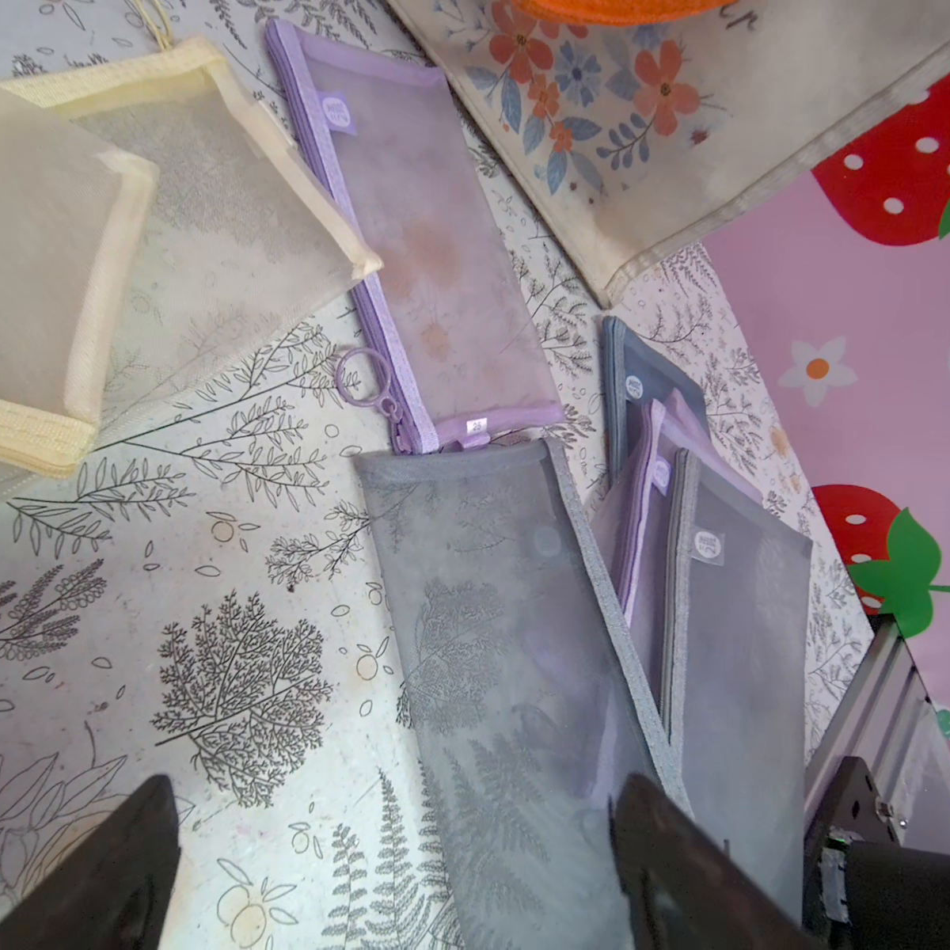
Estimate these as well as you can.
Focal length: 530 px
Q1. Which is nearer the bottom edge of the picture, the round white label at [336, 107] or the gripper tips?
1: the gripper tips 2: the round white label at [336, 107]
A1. 1

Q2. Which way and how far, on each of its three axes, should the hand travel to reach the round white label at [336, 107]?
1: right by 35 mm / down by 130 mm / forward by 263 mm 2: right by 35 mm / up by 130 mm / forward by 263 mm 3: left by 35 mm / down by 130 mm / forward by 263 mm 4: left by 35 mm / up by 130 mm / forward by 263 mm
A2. 4

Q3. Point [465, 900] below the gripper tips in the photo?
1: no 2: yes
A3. 2

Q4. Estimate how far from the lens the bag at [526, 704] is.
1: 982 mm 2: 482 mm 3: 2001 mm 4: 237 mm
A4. 4

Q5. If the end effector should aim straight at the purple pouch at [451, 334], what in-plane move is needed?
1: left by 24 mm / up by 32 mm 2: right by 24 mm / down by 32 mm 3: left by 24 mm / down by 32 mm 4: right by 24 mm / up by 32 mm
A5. 4

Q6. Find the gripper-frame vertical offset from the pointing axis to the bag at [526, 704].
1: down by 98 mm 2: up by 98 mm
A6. 1

